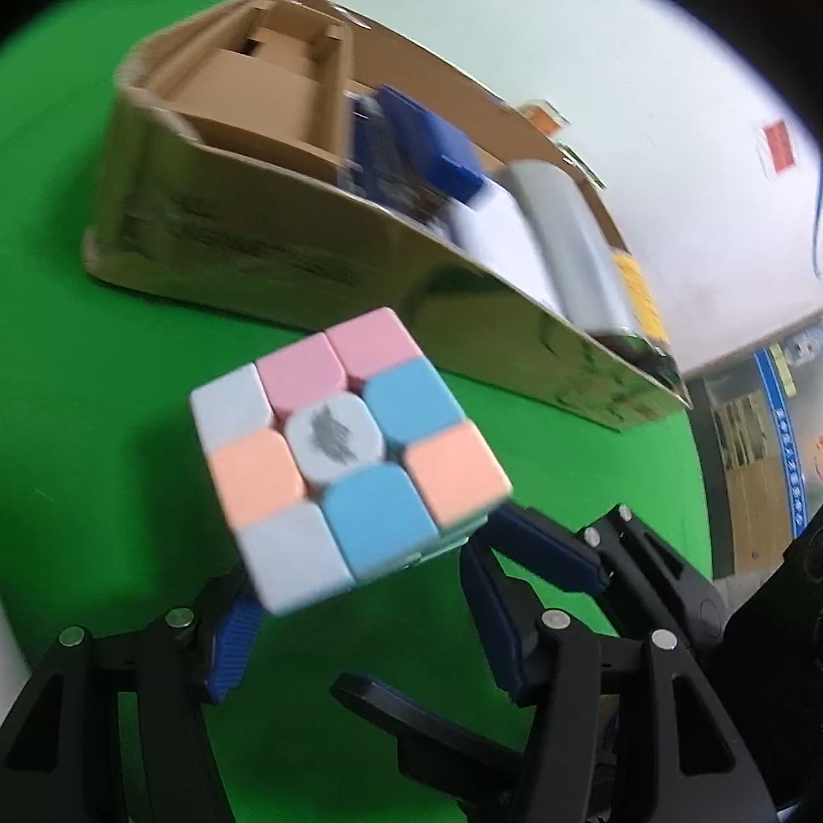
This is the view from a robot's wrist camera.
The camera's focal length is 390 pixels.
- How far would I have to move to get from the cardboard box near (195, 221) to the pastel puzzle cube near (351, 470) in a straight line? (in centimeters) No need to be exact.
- 9 centimeters
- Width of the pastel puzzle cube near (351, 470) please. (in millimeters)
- 56 millimeters
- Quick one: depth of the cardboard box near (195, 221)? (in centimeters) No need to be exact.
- 10 centimeters
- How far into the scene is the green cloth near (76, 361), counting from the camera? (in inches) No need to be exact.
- 4 inches
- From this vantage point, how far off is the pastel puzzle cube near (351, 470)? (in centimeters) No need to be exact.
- 8 centimeters
